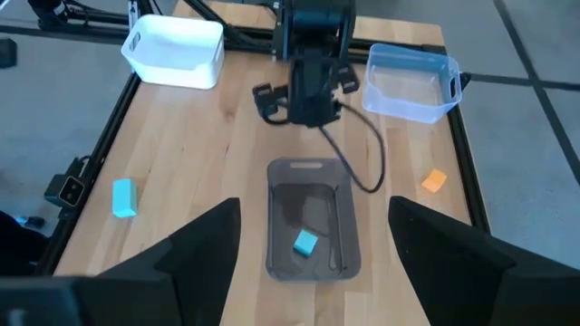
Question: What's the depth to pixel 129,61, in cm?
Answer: 63.6 cm from the camera.

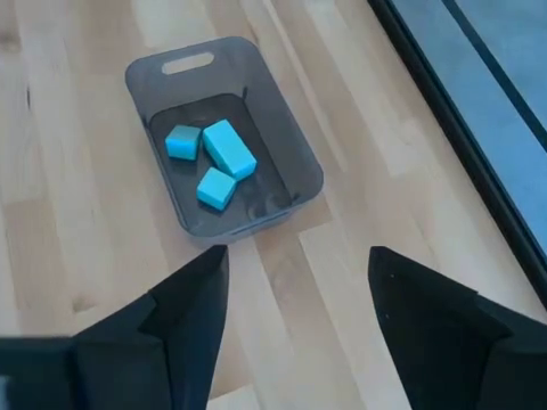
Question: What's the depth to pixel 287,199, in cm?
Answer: 42.3 cm from the camera.

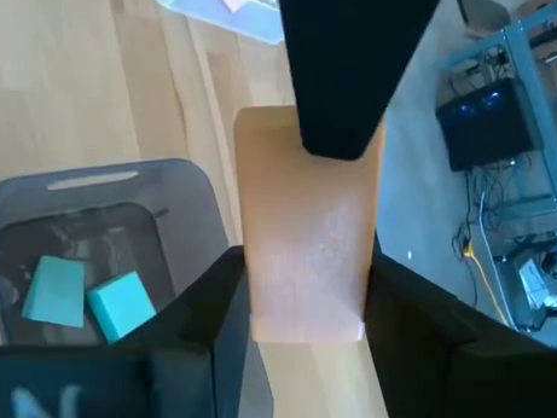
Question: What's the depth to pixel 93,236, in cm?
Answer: 29.0 cm from the camera.

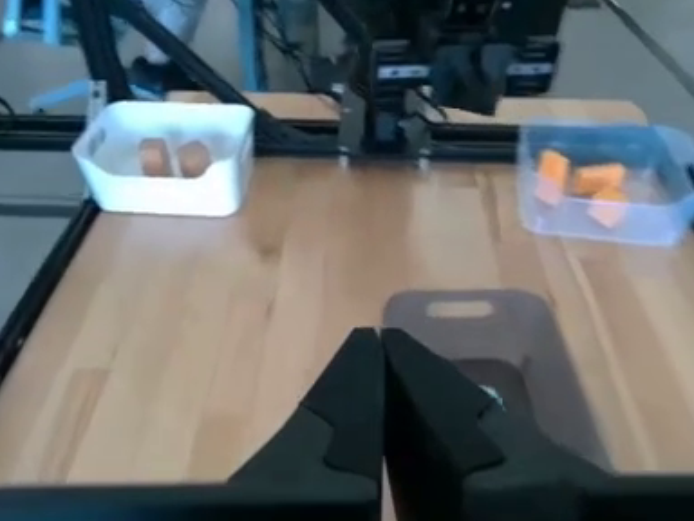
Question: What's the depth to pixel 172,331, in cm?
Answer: 58.0 cm from the camera.

